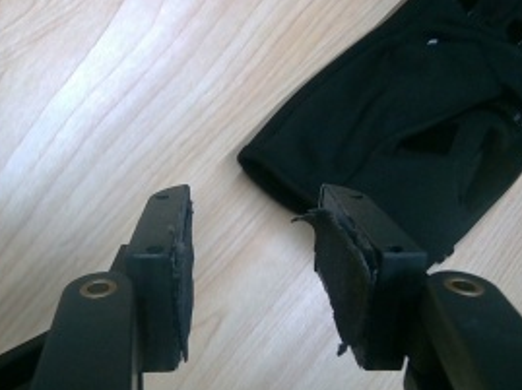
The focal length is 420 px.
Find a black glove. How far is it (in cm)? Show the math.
Location: (420, 123)
Edge pixels: (370, 34), (519, 169)
Size in pixels = sqrt((519 - 370)^2 + (169 - 34)^2) = 201 px
True size ≈ 9.4 cm
Depth = focal length * true size / size in pixels = 420 * 9.4 / 201 = 19.6 cm
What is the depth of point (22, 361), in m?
0.07
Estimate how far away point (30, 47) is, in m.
0.18
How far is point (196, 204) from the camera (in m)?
0.18
